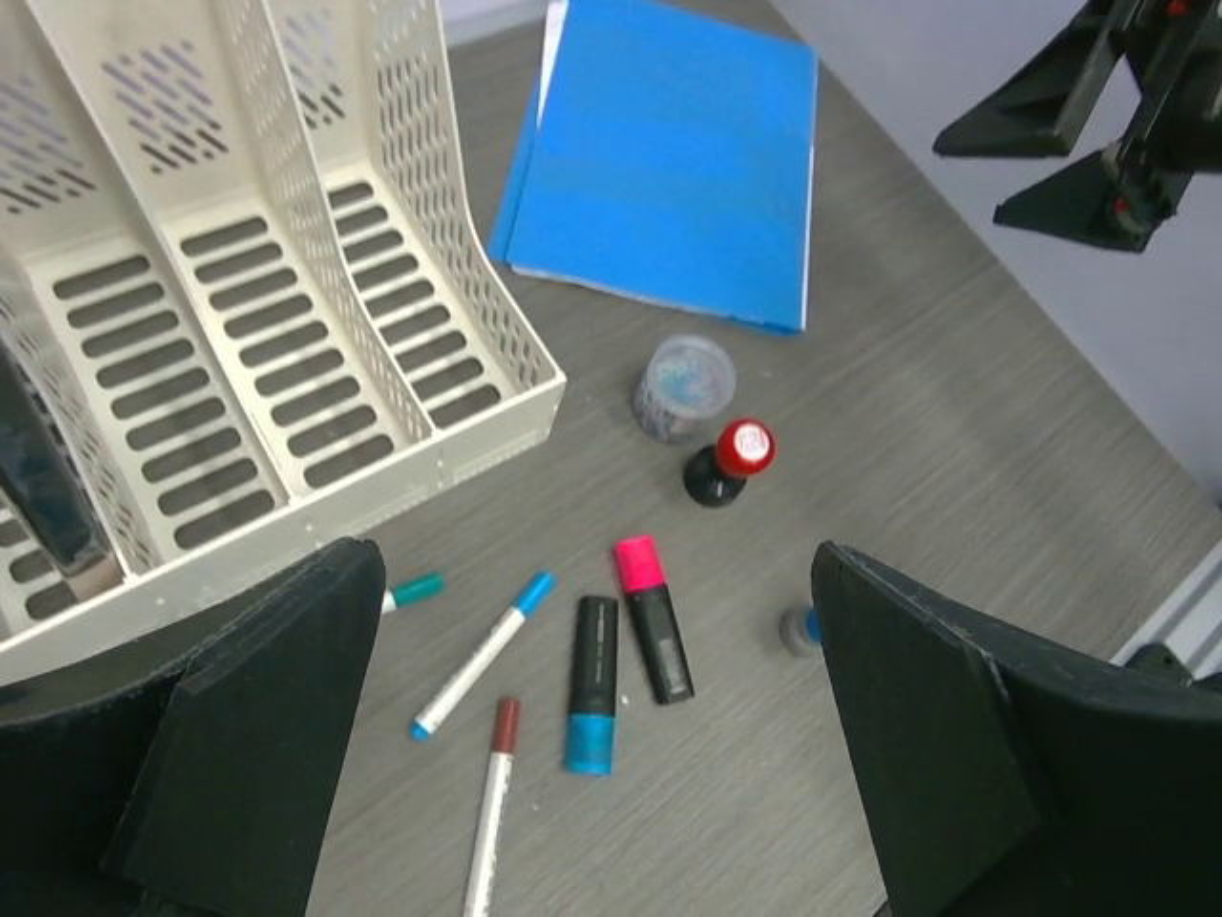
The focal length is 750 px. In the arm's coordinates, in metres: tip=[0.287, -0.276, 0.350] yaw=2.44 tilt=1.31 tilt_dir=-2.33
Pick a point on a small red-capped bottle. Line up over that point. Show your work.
Small red-capped bottle: at (718, 469)
Going straight down, the gripper lands at: (486, 718)
Gap right in the image ≈ 0.141 m
Gap up in the image ≈ 0.156 m
Image right, in the arm's axes = (cos(yaw), sin(yaw)) = (cos(2.44), sin(2.44)) = (-0.764, 0.645)
Image up, in the arm's axes = (-sin(yaw), cos(yaw)) = (-0.645, -0.764)
Move = gap right × image right + gap up × image up = 0.141 × (-0.764, 0.645) + 0.156 × (-0.645, -0.764) = (-0.208, -0.028) m
New position = tip + move = (0.287, -0.276) + (-0.208, -0.028) = (0.079, -0.304) m
Distance to move = √((-0.208)² + (-0.028)²) = 0.210 m
Lined up before the move (within 0.02 m)? 0.210 ≥ 0.02, so no
